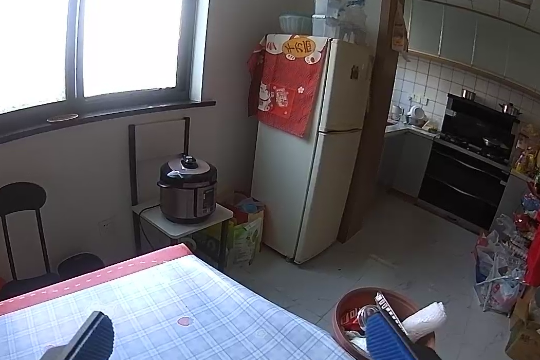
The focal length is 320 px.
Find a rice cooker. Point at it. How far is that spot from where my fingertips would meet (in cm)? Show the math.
Where the fingertips would meet: at (240, 309), depth ≈ 13.1 cm
Rice cooker: at (187, 183), depth ≈ 137.3 cm
Ahead = object depth − fingertip depth = 137.3 − 13.1 = 124.2 cm
Right of the fingertips ≈ -23.4 cm
Down from the fingertips ≈ -22.4 cm
Total distance = √(ahead² + right² + down²) = √(124.2² + (-23.4)² + (-22.4)²) = 128.4 cm
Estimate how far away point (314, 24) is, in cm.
141.1
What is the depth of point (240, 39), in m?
1.652
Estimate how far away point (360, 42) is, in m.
1.537
